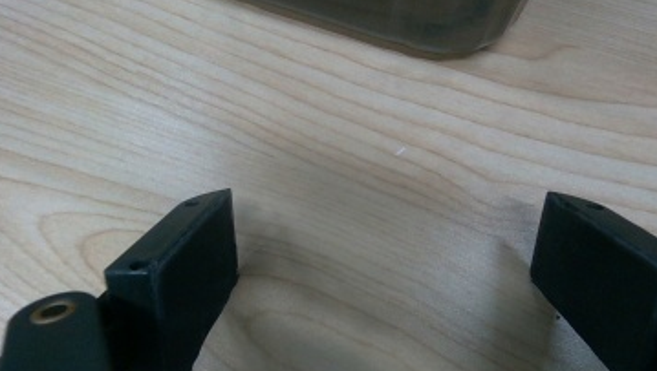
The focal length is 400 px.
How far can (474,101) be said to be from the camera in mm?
128

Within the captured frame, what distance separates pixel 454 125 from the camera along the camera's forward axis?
12.3 cm

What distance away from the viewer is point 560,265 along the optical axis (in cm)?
7.9

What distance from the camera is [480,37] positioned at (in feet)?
0.44

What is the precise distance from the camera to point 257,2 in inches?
6.17

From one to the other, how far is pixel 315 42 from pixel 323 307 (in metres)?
0.09

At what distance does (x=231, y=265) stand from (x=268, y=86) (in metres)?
0.06

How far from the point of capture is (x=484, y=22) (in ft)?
0.43

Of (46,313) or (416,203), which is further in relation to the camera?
(416,203)

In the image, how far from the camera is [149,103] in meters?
0.13

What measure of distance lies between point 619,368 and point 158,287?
0.08 m

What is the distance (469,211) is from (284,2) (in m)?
0.10

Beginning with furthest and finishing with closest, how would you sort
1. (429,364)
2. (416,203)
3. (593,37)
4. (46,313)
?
1. (593,37)
2. (416,203)
3. (429,364)
4. (46,313)

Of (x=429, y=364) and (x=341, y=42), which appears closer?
(x=429, y=364)

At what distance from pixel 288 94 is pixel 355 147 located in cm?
3.1

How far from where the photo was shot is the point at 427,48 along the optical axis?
138 millimetres

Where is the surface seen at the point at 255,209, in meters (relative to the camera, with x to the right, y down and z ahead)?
(-0.020, 0.007, 0.112)

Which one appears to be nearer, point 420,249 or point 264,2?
point 420,249

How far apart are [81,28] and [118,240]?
0.09 m

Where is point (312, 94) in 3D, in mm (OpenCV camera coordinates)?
(-5, -30, 132)

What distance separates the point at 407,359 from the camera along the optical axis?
0.295 feet

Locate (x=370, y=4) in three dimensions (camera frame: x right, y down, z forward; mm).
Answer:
(15, -63, 139)

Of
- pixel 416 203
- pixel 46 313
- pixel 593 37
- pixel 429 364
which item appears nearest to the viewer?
pixel 46 313
